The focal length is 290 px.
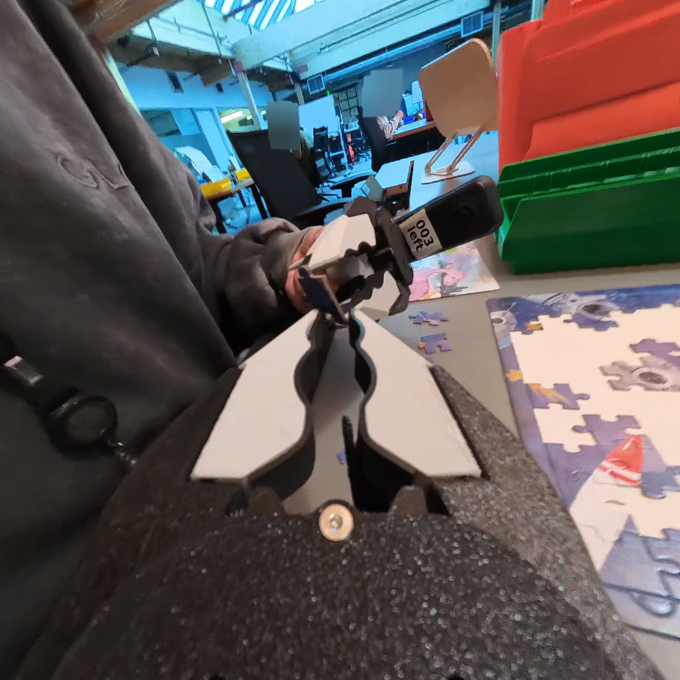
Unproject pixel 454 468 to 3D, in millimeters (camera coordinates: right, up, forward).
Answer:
(26, -29, 64)

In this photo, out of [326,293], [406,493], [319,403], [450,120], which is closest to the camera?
[406,493]

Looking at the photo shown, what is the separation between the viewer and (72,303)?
18.2 cm

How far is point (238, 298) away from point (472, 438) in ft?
0.980

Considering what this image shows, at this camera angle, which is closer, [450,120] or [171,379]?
[171,379]

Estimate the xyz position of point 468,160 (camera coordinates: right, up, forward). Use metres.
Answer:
(0.485, 0.678, 1.076)

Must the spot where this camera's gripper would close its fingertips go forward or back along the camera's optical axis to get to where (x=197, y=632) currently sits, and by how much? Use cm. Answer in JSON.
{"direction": "back", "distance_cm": 11.3}

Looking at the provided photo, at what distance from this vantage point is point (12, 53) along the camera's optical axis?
7.07 inches

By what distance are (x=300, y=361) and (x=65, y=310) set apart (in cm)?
17.9

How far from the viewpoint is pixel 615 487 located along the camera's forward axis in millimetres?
179

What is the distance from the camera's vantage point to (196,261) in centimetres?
30.1

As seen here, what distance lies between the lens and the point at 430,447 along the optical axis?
2.72 inches

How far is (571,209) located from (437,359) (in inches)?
9.12

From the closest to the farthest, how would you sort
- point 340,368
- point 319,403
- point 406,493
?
point 406,493 → point 319,403 → point 340,368

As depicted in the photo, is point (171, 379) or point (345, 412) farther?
point (345, 412)

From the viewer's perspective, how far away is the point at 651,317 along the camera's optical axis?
0.280 m

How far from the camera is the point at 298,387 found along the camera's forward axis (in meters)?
0.087

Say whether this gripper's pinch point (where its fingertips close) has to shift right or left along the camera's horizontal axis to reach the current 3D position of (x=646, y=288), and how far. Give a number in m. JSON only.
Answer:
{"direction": "right", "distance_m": 0.336}

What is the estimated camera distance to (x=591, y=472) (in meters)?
0.189

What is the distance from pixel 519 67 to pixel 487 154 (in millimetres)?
690

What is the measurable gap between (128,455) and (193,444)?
0.636ft

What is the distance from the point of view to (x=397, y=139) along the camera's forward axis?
2388 millimetres

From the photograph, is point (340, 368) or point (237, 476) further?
point (340, 368)

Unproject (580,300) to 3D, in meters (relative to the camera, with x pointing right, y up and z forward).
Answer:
(0.273, 0.045, 0.323)

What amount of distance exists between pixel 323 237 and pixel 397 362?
105 mm

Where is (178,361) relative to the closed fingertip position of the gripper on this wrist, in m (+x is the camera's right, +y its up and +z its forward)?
(-0.145, -0.035, 0.106)

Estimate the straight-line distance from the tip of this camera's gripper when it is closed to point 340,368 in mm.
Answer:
190
